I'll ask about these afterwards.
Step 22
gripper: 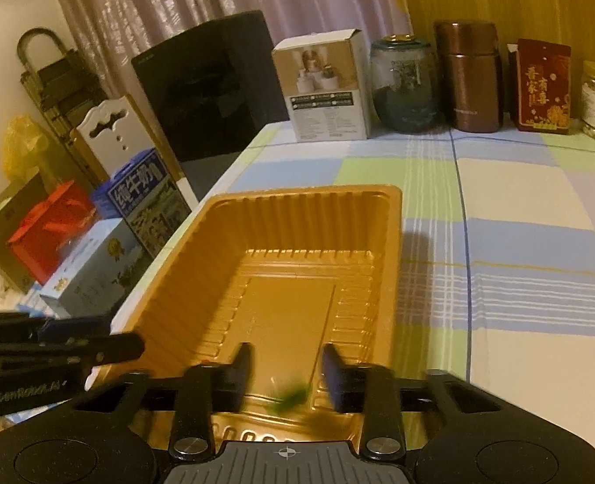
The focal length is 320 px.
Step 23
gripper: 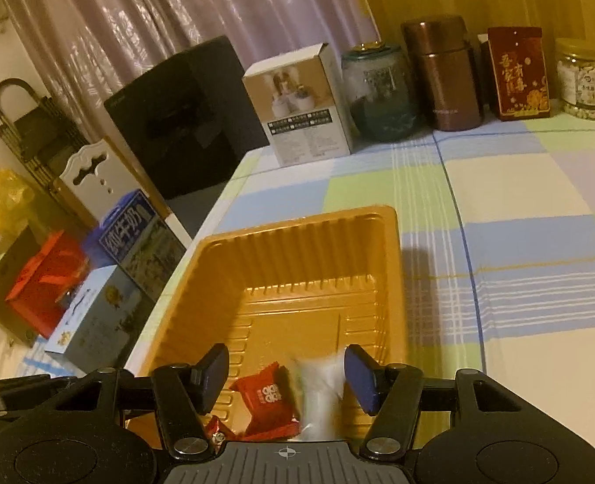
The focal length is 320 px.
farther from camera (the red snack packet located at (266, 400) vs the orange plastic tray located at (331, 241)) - The orange plastic tray
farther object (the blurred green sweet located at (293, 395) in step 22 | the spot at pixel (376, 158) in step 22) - The spot at pixel (376, 158) in step 22
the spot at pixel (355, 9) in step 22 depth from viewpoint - 44.1 inches
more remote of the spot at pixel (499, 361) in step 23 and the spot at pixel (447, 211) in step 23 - The spot at pixel (447, 211) in step 23
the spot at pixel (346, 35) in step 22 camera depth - 17.6 inches
